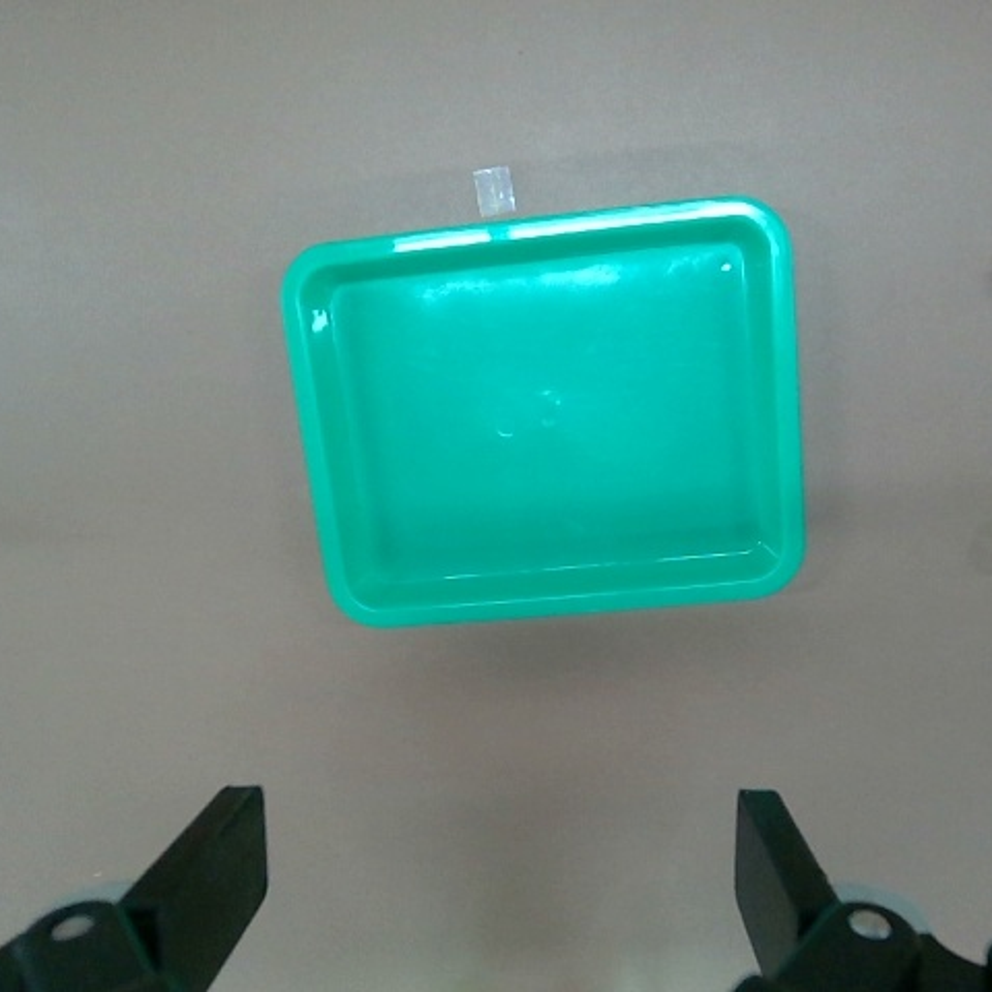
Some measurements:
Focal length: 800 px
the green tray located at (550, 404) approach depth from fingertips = 0.400 m.
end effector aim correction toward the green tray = Right 0.007 m, up 0.097 m.
